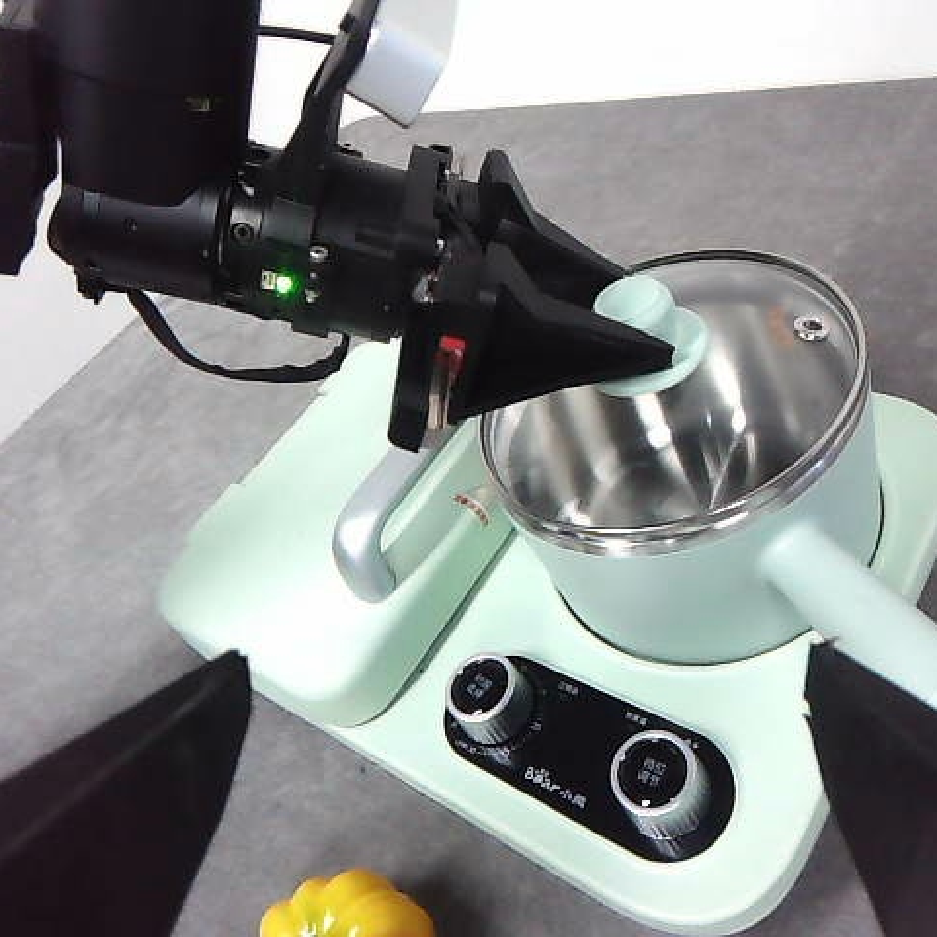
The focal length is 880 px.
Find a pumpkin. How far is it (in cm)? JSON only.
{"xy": [346, 908], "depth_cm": 35.6}
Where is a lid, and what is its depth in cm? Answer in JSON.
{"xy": [766, 332], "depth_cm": 35.0}
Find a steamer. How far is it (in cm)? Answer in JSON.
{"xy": [707, 567], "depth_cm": 31.2}
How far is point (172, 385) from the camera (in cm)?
79.0
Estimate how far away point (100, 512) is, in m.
0.70
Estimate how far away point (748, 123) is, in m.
0.72
